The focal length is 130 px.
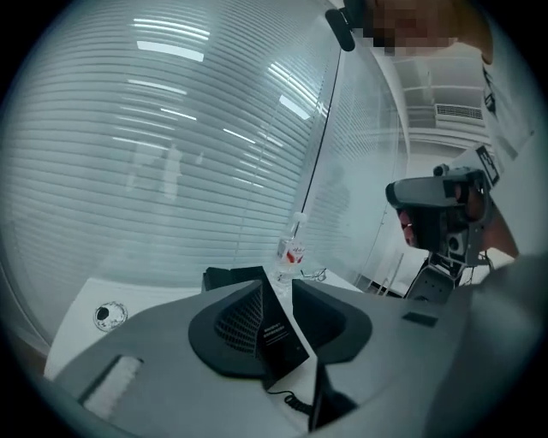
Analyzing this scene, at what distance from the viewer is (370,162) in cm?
60.0

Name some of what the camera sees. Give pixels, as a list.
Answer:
- phone [278, 331]

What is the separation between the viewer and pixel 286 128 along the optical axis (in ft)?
1.027

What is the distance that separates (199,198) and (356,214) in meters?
0.735

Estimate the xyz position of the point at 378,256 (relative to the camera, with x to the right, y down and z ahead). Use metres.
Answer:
(1.234, 0.437, 1.240)

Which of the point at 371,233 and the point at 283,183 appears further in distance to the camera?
the point at 371,233

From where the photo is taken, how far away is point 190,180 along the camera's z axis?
232 mm

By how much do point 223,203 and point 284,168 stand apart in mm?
193

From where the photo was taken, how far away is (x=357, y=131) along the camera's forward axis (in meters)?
0.472

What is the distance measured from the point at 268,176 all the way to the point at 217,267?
0.912 ft

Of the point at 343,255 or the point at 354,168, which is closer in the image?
the point at 354,168

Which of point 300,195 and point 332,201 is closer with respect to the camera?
point 300,195

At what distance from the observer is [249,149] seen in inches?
11.02

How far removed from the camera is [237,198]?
0.300 metres

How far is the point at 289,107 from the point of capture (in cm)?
29.7

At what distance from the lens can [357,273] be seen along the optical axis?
0.991 meters

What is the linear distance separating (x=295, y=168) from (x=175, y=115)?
32.7 centimetres

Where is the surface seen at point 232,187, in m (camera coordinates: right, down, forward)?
(-0.095, -0.072, 0.286)
